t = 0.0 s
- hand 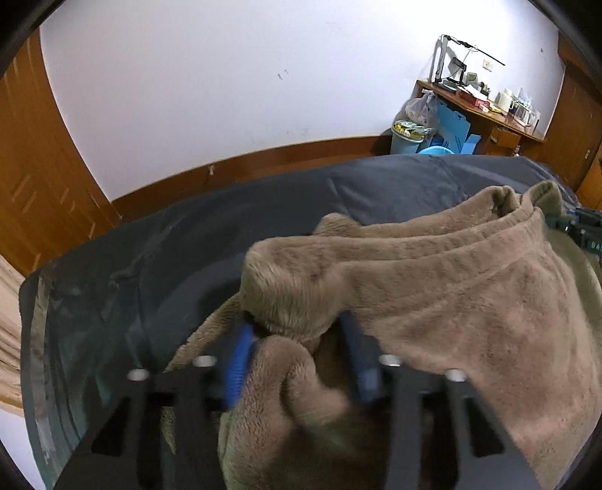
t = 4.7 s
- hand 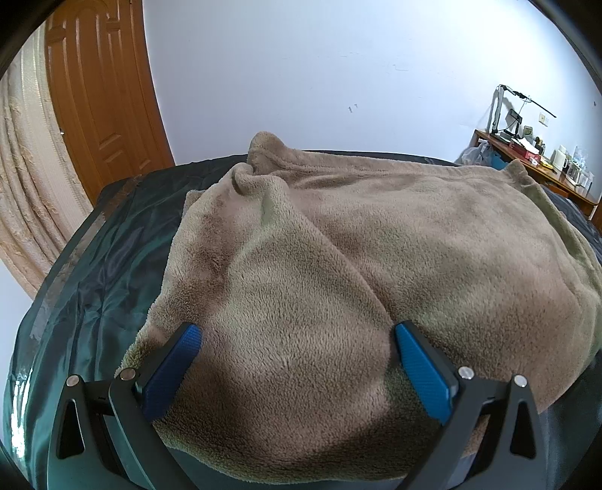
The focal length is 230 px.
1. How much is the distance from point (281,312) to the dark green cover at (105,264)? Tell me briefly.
Roughly 22.4 centimeters.
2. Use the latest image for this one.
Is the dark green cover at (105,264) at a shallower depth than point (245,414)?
No
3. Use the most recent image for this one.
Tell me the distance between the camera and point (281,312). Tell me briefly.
10.3 centimeters from the camera.
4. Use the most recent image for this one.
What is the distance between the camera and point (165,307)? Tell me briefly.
Around 10.5 centimeters.
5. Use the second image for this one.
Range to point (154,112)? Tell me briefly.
108.6 centimeters or so.
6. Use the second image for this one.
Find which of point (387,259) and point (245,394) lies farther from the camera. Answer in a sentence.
The more distant is point (387,259).
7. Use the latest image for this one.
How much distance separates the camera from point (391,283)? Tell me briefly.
Approximately 11.4 centimeters.
